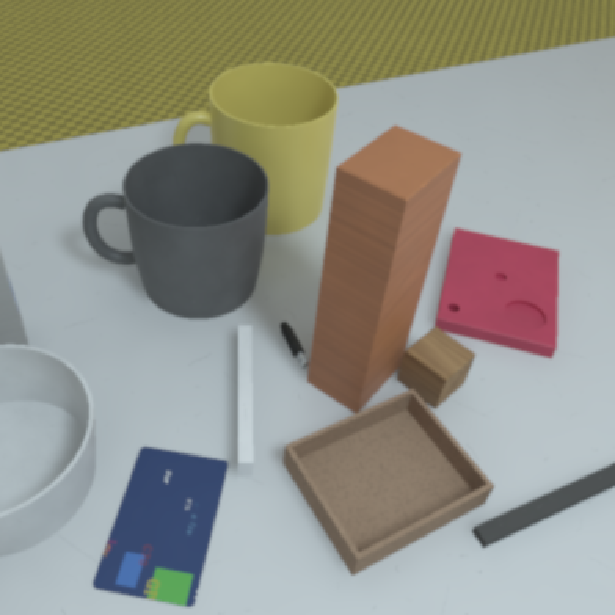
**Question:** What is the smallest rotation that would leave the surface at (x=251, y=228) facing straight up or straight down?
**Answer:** 89°

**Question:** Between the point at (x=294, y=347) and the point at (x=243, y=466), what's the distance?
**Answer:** 9.9 cm

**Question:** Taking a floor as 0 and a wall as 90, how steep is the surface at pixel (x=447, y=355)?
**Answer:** 0°

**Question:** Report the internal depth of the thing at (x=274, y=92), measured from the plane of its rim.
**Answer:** 9.1 cm

